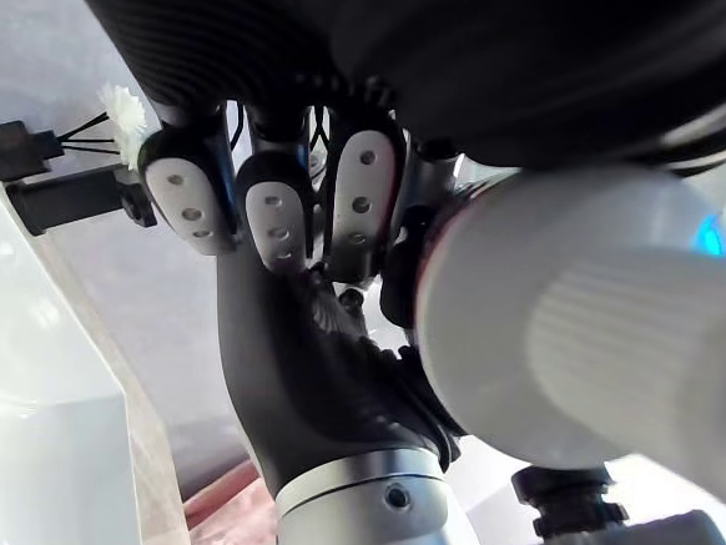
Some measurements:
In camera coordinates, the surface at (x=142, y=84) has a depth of 71 mm.
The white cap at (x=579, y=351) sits 66 mm from the camera.
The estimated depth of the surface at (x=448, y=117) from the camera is 64 mm.
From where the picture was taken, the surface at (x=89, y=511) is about 290 mm away.
